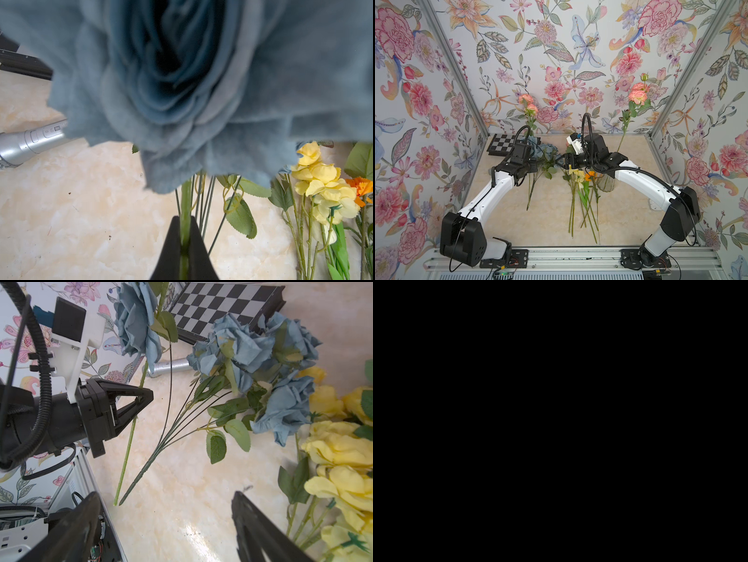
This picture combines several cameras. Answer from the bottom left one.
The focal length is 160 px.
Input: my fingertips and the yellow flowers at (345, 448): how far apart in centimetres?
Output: about 20.7 cm
